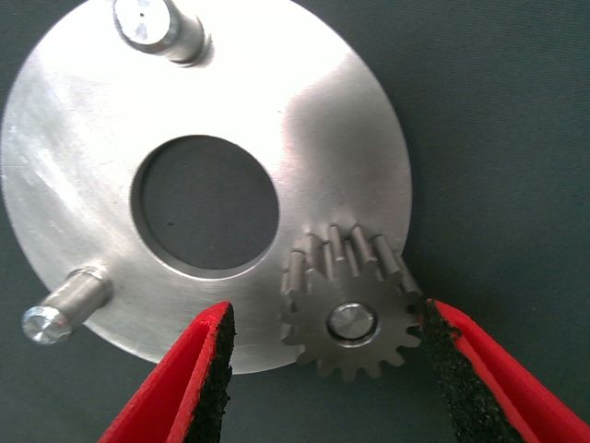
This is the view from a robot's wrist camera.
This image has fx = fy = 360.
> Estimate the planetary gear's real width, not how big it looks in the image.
around 1.4 in
